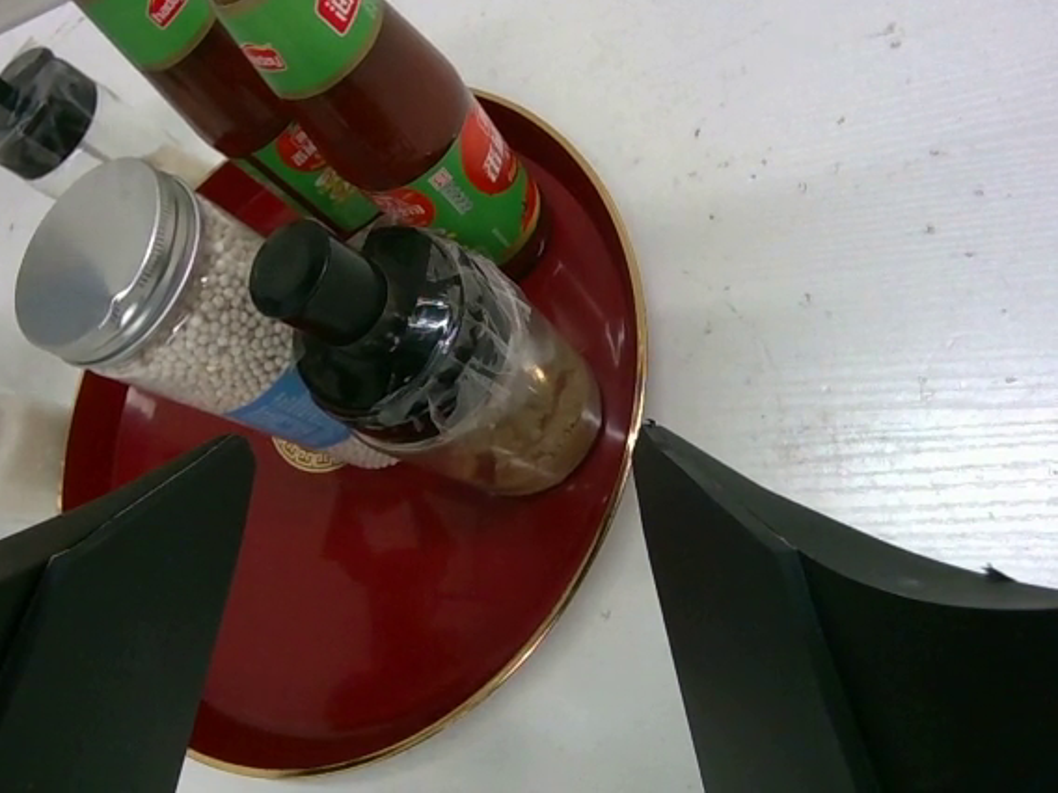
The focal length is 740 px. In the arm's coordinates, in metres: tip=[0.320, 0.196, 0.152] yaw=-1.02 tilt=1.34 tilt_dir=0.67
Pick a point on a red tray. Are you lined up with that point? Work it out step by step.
Red tray: at (397, 589)
Going straight down, the gripper lands at: (608, 537)
Gap right in the picture ≈ -0.092 m
Gap up in the picture ≈ -0.007 m
Picture right, in the arm's axes = (cos(yaw), sin(yaw)) = (cos(-1.02), sin(-1.02)) = (0.523, -0.852)
Picture up, in the arm's axes = (-sin(yaw), cos(yaw)) = (0.852, 0.523)
Move = gap right · picture right + gap up · picture up = -0.092 · (0.523, -0.852) + (-0.007) · (0.852, 0.523) = (-0.054, 0.075) m
New position = tip + move = (0.320, 0.196) + (-0.054, 0.075) = (0.266, 0.271) m
Distance to move = √((-0.054)² + 0.075²) = 0.092 m
Lined up (within 0.02 m)? 0.092 ≥ 0.02, so no
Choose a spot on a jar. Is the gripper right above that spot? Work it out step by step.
Jar: at (136, 267)
Going straight down, the gripper lands at: (608, 537)
Gap right in the picture ≈ -0.071 m
Gap up in the picture ≈ 0.051 m
Picture right, in the arm's axes = (cos(yaw), sin(yaw)) = (cos(-1.02), sin(-1.02)) = (0.523, -0.852)
Picture up, in the arm's axes = (-sin(yaw), cos(yaw)) = (0.852, 0.523)
Move = gap right · picture right + gap up · picture up = -0.071 · (0.523, -0.852) + 0.051 · (0.852, 0.523) = (0.006, 0.087) m
New position = tip + move = (0.320, 0.196) + (0.006, 0.087) = (0.326, 0.283) m
Distance to move = √(0.006² + 0.087²) = 0.087 m
Lined up (within 0.02 m)? 0.087 ≥ 0.02, so no
